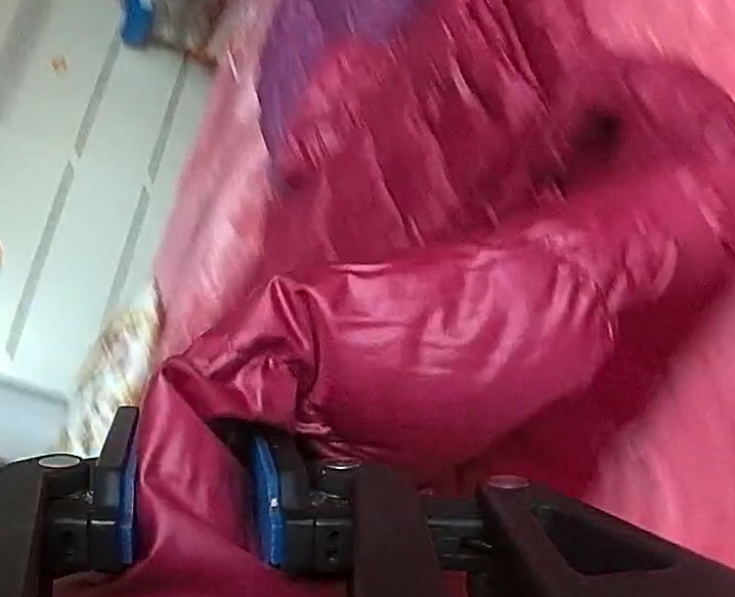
(1) Of the two, the spot at pixel (728, 397) and the spot at pixel (51, 81), which one is farther back?
Solution: the spot at pixel (51, 81)
(2) the depth at the spot at pixel (102, 224)? Roughly is fine. Write numbers in words.
Solution: nine feet
(3) Tell me: the spot at pixel (99, 68) or the spot at pixel (578, 35), which is nearer the camera?
Solution: the spot at pixel (578, 35)
(4) Give the depth of the spot at pixel (56, 194) relative to the camera. Roughly is fine. Write numbers in words.
Solution: eight feet
(5) is the spot at pixel (60, 263) further away than 5 feet from cam
Solution: yes
(6) For the log: distance between the spot at pixel (99, 68) and the spot at pixel (102, 224)? Roughly is fine. Write numbers in words.
Solution: two feet
